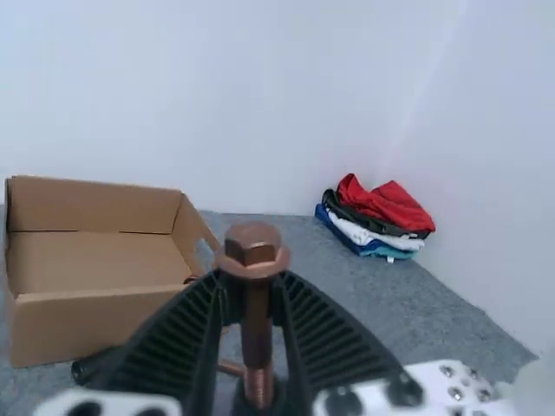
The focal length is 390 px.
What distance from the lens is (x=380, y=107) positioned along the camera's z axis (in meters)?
0.757

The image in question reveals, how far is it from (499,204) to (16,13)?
71.9 cm

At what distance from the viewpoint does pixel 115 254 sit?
1.461 feet

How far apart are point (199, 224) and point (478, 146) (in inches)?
20.51

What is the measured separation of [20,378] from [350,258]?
19.79 inches

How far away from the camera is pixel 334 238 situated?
0.727 meters

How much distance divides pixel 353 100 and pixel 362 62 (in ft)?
0.211

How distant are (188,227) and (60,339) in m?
0.209

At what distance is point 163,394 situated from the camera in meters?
0.079

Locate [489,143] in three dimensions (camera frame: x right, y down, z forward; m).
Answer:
(0.369, -0.112, 0.680)

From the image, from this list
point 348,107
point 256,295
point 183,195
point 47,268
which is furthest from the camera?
point 348,107

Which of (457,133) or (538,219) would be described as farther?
(457,133)

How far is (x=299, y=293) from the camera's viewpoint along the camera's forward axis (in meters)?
0.112

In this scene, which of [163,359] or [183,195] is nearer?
[163,359]

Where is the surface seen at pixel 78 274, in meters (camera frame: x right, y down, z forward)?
(-0.199, 0.067, 0.395)

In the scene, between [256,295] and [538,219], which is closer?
[256,295]

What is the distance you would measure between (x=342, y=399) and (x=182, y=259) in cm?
42.8

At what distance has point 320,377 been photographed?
8.3 cm

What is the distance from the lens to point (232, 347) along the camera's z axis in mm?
387

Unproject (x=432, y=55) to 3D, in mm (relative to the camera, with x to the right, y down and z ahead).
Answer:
(304, -298, 767)

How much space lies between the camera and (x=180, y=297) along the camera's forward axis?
0.356ft

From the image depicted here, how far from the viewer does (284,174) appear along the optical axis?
0.701 meters

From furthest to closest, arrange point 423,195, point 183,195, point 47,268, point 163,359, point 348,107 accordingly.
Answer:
point 423,195 > point 348,107 > point 183,195 > point 47,268 > point 163,359
